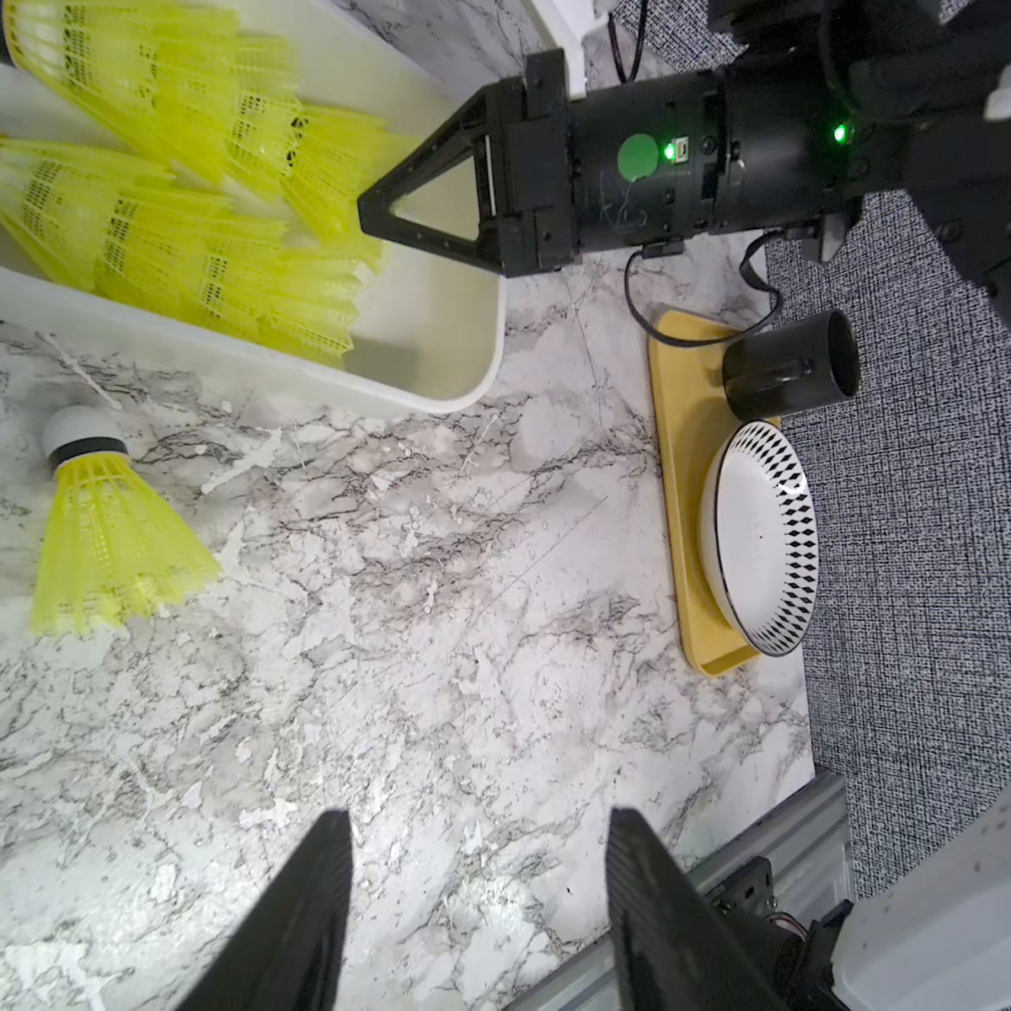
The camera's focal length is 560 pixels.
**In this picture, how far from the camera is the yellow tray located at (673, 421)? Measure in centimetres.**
~50.4 centimetres

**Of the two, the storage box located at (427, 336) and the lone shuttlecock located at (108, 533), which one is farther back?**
The storage box

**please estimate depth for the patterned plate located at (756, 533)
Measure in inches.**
~22.1 inches

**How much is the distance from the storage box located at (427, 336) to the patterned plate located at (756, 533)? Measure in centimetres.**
~40.1 centimetres

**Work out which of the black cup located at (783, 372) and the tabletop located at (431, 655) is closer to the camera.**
The tabletop

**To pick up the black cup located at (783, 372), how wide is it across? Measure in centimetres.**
~7.7 centimetres

